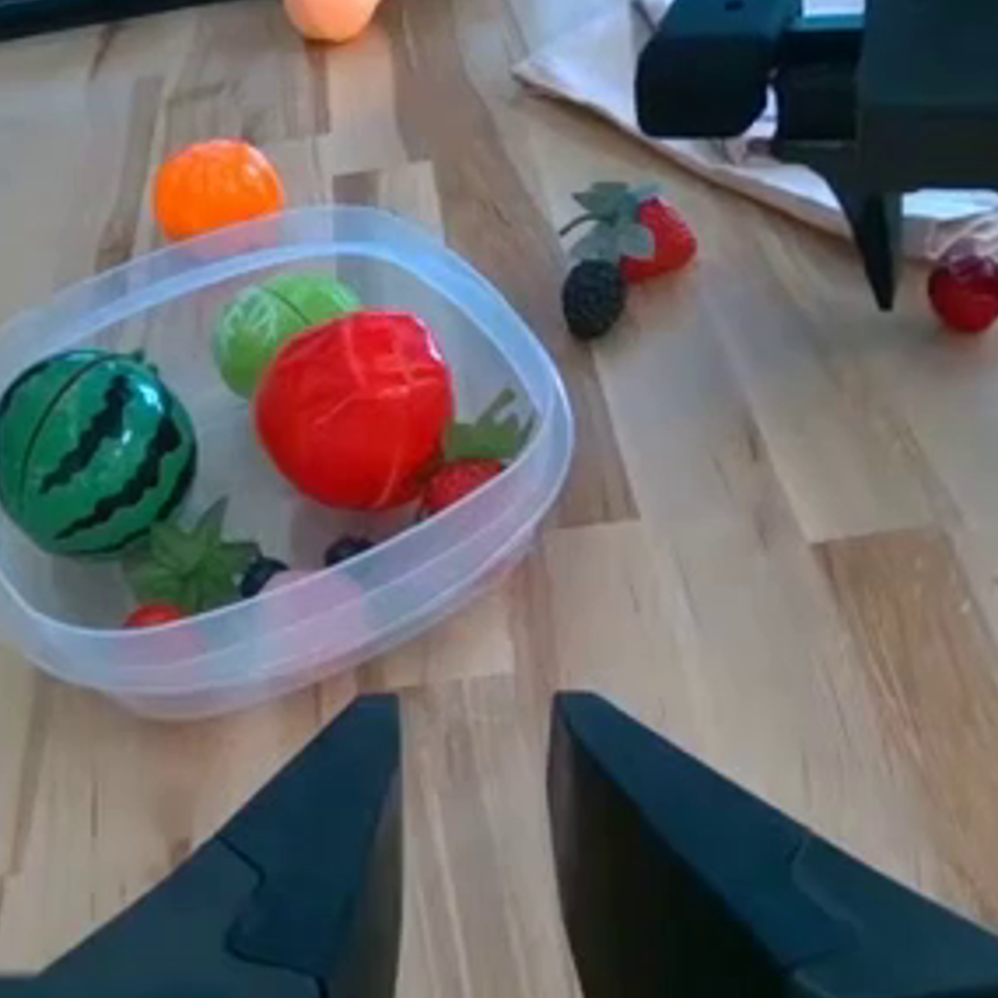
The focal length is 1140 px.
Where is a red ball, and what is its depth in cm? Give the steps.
Pixel: (355, 386)
Opposite edges: (257, 411), (453, 411)
Apparent span = 453 - 257 = 196 px
Real span ≈ 5.5 cm
Depth = focal length × real span / apparent span = 1140 × 5.5 / 196 = 32.0 cm
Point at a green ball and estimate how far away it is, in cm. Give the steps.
Pixel: (285, 302)
Opposite edges: (217, 366), (329, 276)
Apparent span = √((329 - 217)² + (366 - 276)²) = 144 px
Real span ≈ 4.6 cm
Depth = focal length × real span / apparent span = 1140 × 4.6 / 144 = 36.4 cm
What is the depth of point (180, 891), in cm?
6.7
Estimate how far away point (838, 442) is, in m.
0.341
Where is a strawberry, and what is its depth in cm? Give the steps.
Pixel: (646, 232)
Opposite edges: (579, 202), (691, 261)
Apparent span = √((691 - 579)² + (261 - 202)²) = 127 px
Real span ≈ 4.4 cm
Depth = focal length × real span / apparent span = 1140 × 4.4 / 127 = 39.5 cm
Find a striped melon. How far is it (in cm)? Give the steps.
Pixel: (92, 439)
Opposite edges: (10, 518), (164, 385)
Apparent span = √((164 - 10)² + (518 - 385)²) = 203 px
Real span ≈ 5.5 cm
Depth = focal length × real span / apparent span = 1140 × 5.5 / 203 = 30.9 cm
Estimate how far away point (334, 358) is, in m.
0.309
